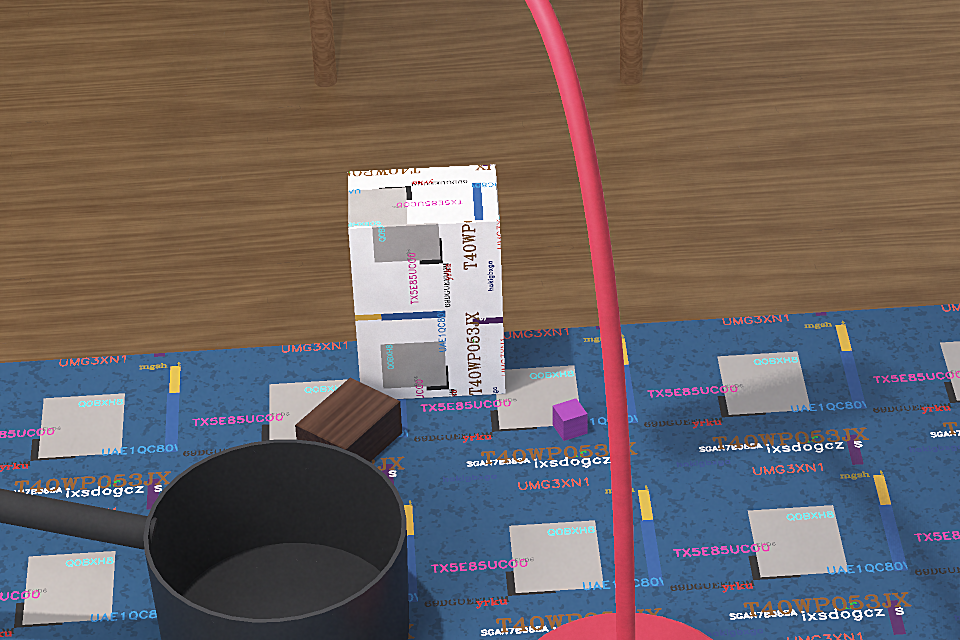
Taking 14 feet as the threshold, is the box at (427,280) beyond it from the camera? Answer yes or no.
no

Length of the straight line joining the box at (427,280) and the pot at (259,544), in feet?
about 0.7 feet

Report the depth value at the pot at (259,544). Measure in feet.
about 6.2 feet

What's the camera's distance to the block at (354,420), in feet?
about 6.4 feet

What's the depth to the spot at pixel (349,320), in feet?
about 10.0 feet

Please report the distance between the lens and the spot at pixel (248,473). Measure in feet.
about 6.1 feet

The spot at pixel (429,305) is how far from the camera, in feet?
about 6.4 feet

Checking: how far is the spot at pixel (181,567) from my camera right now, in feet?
about 6.1 feet

